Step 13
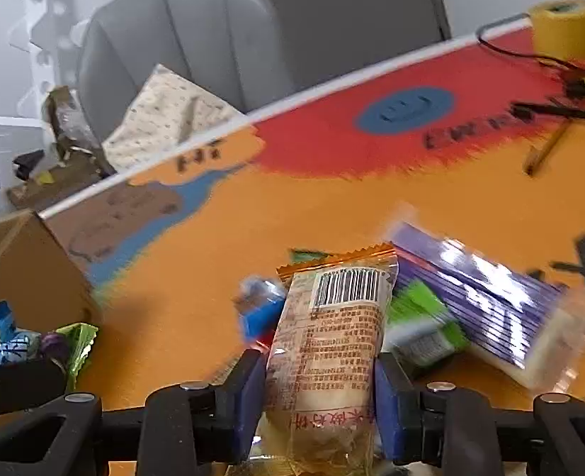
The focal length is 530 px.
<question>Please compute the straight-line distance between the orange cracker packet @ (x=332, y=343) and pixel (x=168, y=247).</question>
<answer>They're about 32.1 centimeters apart.</answer>
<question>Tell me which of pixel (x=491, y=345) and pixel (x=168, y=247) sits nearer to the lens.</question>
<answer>Pixel (x=491, y=345) is nearer the lens.</answer>
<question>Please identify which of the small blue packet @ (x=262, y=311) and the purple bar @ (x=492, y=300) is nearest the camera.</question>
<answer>Looks like the purple bar.</answer>
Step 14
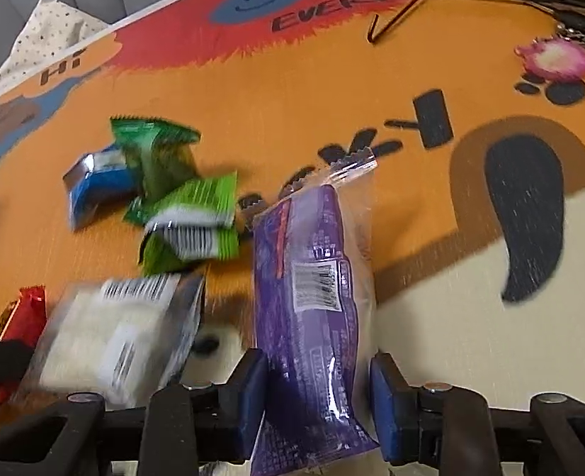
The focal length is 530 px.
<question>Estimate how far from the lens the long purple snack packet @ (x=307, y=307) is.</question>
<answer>The camera is 13.8 centimeters from the long purple snack packet @ (x=307, y=307).</answer>
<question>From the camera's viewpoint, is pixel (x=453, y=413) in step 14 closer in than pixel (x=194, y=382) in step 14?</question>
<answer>yes</answer>
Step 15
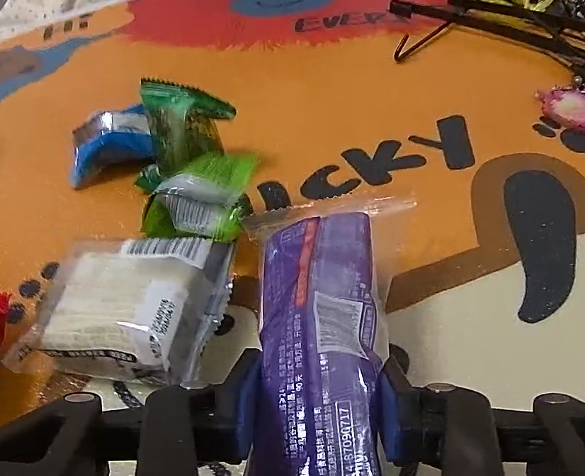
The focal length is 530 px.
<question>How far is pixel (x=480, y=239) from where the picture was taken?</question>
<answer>It's roughly 22.6 centimeters from the lens.</answer>
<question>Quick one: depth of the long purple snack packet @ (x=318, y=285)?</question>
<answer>Around 13.9 centimeters.</answer>
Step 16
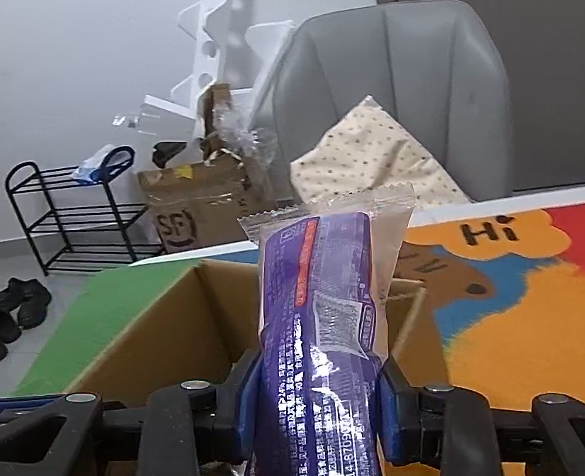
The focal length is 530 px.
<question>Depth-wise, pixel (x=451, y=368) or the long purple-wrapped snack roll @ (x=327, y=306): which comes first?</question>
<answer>It's the long purple-wrapped snack roll @ (x=327, y=306).</answer>
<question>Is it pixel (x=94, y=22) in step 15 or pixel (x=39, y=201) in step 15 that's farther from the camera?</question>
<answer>Probably pixel (x=94, y=22) in step 15.</answer>
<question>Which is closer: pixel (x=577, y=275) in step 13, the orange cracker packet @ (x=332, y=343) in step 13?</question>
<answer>Pretty sure it's the orange cracker packet @ (x=332, y=343) in step 13.</answer>
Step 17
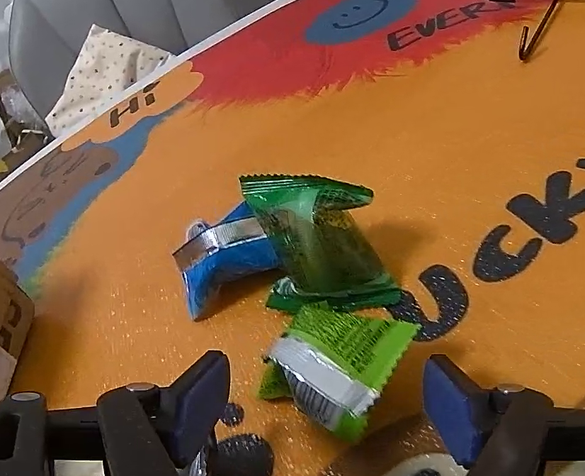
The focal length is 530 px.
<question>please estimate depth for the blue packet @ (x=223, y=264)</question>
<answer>Depth: 22.9 centimeters.</answer>
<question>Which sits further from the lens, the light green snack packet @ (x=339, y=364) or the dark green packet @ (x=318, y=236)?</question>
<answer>The dark green packet is further.</answer>
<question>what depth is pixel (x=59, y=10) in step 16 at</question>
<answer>I'd say 188.7 centimeters.</answer>
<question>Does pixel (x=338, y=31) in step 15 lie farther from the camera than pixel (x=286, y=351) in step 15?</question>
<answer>yes</answer>
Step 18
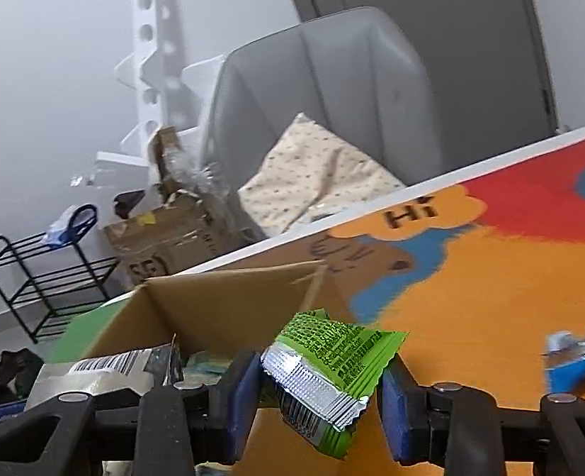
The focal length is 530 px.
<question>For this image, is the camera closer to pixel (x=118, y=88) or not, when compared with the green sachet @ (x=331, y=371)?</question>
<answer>no</answer>
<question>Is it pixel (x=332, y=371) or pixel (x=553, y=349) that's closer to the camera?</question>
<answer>Pixel (x=332, y=371).</answer>
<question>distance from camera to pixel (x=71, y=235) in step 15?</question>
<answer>The depth is 25.4 centimeters.</answer>
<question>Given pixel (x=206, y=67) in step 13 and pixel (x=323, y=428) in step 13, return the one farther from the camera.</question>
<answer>Pixel (x=206, y=67) in step 13.</answer>
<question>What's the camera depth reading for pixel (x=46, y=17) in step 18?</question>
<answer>Estimated at 181.9 centimeters.</answer>
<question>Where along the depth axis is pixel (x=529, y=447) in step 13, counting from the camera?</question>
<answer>That's 8.5 centimeters.</answer>
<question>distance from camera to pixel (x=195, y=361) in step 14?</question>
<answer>21.0 centimeters or so.</answer>
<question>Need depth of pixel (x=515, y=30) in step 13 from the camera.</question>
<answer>Pixel (x=515, y=30) in step 13 sits about 56.0 centimeters away.</answer>
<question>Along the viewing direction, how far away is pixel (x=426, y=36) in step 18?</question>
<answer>Depth: 188.7 centimeters.</answer>
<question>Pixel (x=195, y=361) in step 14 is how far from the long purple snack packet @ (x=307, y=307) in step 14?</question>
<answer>Close to 9.0 centimeters.</answer>
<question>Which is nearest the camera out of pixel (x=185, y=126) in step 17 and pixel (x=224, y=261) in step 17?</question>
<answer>Going with pixel (x=224, y=261) in step 17.</answer>
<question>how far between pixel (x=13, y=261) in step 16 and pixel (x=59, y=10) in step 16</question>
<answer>It comes to 134.0 centimeters.</answer>
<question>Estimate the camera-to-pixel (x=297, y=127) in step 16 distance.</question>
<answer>Estimated at 106.9 centimeters.</answer>
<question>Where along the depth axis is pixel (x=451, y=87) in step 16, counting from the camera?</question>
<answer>100.4 centimeters.</answer>
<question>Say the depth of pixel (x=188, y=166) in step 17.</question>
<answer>Roughly 34.8 centimeters from the viewpoint.</answer>
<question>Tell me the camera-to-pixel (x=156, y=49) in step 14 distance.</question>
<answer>Around 45.0 centimeters.</answer>
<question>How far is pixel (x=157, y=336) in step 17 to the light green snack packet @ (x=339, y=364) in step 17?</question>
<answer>Looks like 12.1 centimeters.</answer>
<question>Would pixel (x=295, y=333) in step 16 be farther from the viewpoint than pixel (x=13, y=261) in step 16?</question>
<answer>no</answer>
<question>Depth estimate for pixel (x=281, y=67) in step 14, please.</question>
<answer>The camera is 35.3 centimeters from pixel (x=281, y=67) in step 14.</answer>
